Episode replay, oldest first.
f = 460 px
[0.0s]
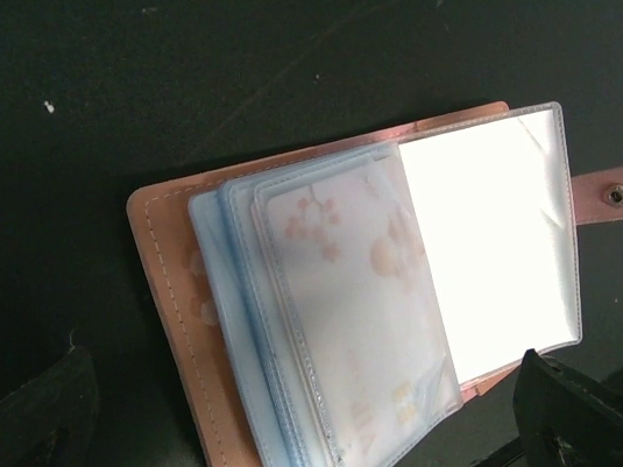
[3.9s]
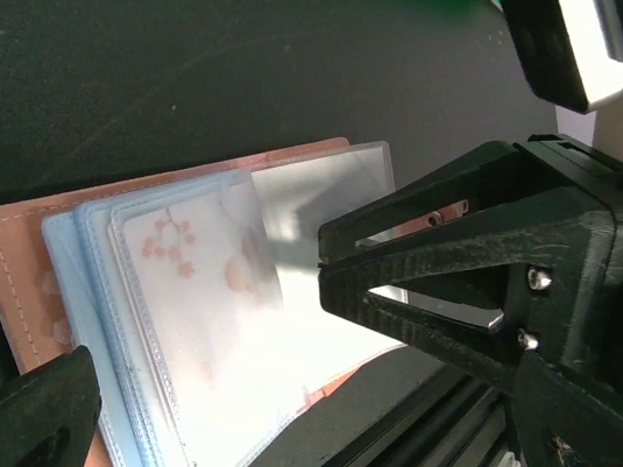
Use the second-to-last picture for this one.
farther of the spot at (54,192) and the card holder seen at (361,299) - The card holder seen at (361,299).
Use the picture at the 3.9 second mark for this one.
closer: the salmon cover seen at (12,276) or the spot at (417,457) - The salmon cover seen at (12,276).
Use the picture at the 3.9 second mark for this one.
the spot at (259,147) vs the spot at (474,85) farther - The spot at (474,85).
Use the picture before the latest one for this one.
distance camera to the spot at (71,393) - 0.09 m.
